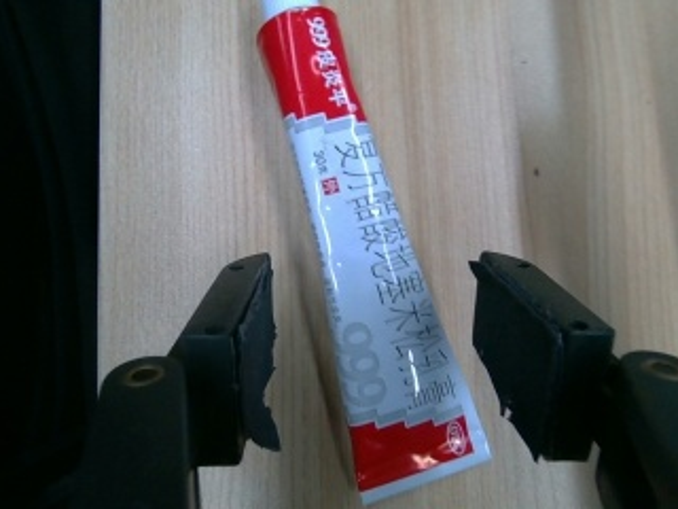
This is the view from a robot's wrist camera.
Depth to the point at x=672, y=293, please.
About 12.5 cm from the camera.
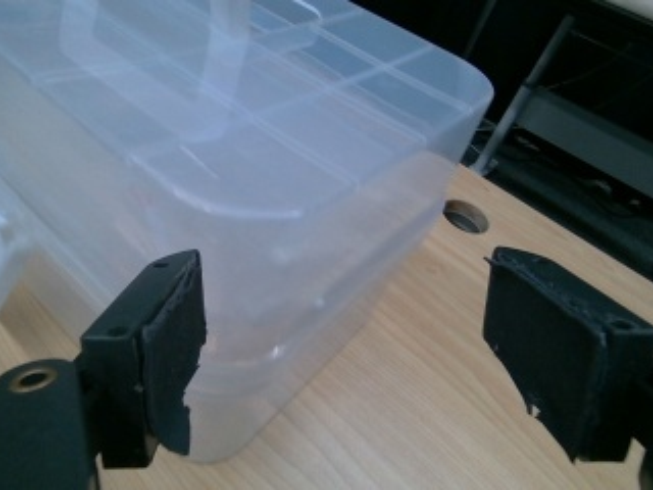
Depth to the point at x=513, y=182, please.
About 182.4 cm from the camera.
